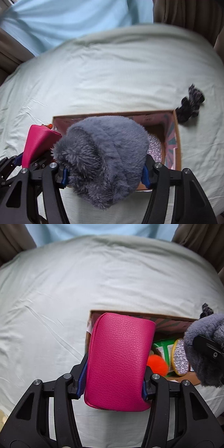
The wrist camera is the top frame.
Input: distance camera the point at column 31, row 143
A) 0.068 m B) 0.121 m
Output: B
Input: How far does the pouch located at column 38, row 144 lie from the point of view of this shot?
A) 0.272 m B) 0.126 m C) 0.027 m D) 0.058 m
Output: B
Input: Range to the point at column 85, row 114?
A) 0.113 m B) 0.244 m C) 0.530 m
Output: B
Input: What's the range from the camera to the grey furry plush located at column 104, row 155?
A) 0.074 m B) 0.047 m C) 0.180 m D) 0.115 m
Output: A
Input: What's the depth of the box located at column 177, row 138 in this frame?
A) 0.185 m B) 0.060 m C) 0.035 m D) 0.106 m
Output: A
